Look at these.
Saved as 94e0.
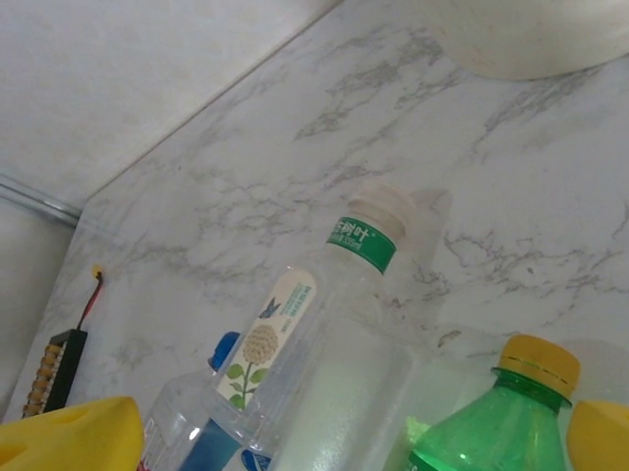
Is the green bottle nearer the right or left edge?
right
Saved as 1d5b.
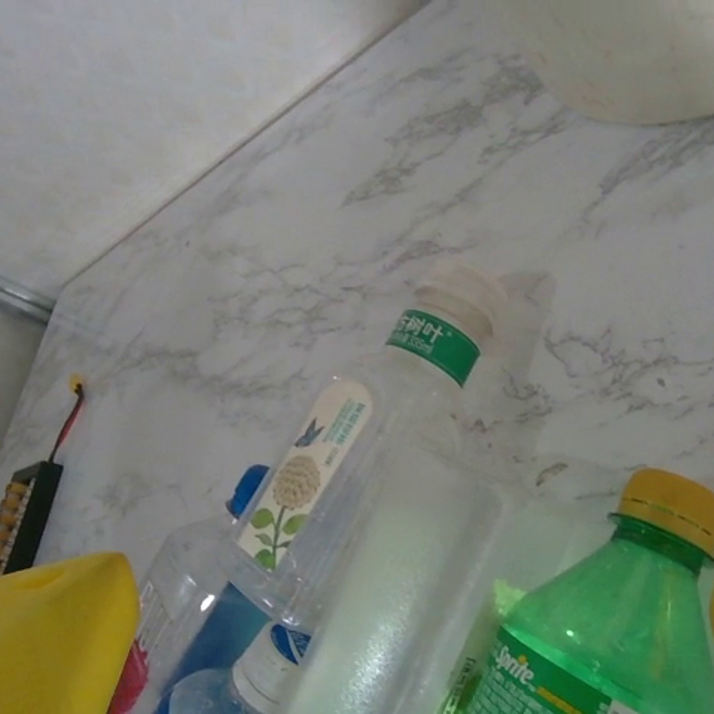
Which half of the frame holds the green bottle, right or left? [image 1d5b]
right
